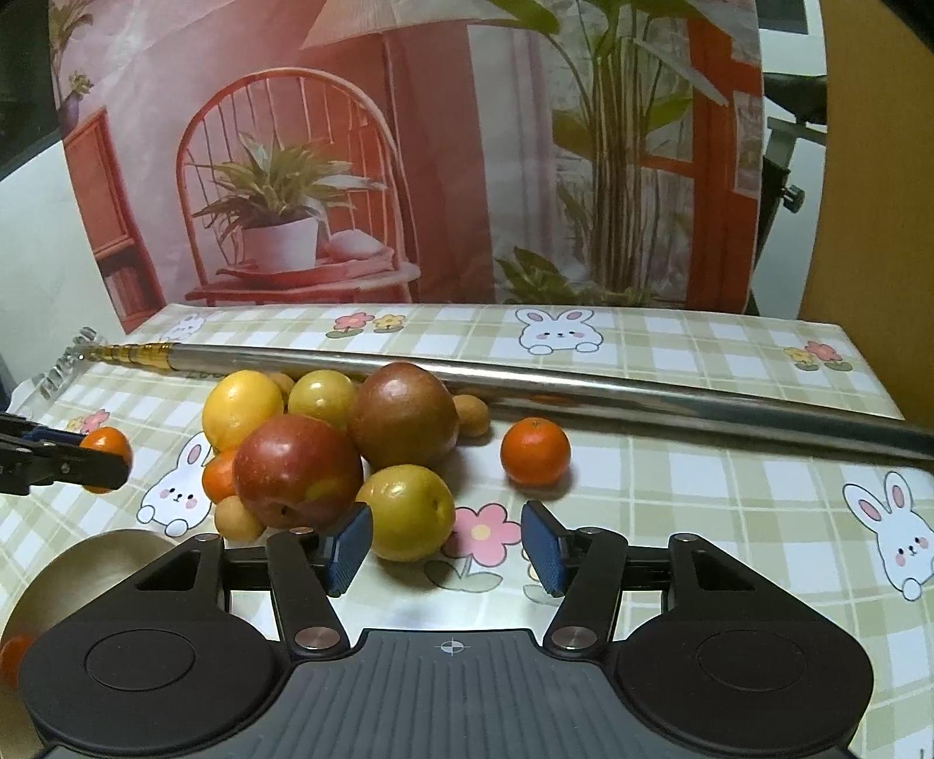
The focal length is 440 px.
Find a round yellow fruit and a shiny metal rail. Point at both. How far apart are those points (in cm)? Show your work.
Round yellow fruit: at (410, 501), depth ≈ 21.0 cm
Shiny metal rail: at (786, 425), depth ≈ 23.3 cm
Difference in the image plane ≈ 25.2 cm
Depth difference = 23.3 − 21.0 = 2.3 cm
Straight-line distance = √(difference in the image plane² + depth difference²) = √(25.2² + 2.3²) = 25.3 cm
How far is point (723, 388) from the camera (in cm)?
30.4
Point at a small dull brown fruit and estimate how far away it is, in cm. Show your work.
Location: (471, 409)
Edge pixels: (469, 394), (477, 437)
Size in the image = √((477 − 469)² + (437 − 394)²) = 44 px
Physical size ≈ 2.9 cm
Depth = focal length × physical size / size in the image = 440 × 2.9 / 44 = 29.0 cm
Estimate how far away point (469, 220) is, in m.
0.616
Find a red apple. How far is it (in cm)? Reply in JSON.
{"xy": [296, 470], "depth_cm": 21.7}
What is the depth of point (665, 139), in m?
0.467
